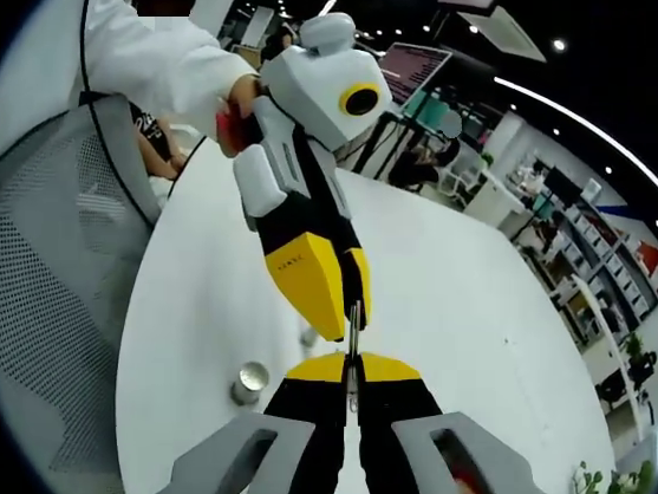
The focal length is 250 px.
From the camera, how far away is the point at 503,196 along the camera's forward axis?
2.712 m

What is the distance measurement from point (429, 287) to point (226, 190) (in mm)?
365

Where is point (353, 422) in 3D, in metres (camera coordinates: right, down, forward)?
(0.021, 0.165, 0.194)

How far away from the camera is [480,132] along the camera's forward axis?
4.555m

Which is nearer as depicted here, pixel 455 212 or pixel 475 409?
pixel 475 409

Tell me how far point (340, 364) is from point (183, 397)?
152mm

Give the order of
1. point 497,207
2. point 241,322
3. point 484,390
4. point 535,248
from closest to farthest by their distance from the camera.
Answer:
point 241,322
point 484,390
point 497,207
point 535,248

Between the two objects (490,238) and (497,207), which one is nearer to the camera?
(490,238)

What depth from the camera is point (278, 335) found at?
0.236 m

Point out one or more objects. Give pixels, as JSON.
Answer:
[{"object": "cotter pin", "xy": [354, 330]}]

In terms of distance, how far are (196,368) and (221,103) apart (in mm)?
217

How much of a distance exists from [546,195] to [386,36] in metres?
4.453

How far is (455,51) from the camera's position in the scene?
4.326ft

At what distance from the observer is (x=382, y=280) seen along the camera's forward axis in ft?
1.184

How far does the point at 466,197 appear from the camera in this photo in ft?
10.659

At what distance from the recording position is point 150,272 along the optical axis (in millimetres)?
215

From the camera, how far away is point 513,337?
40.0cm

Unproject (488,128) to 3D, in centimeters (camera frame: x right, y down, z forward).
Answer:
(371.4, -279.5, 455.7)
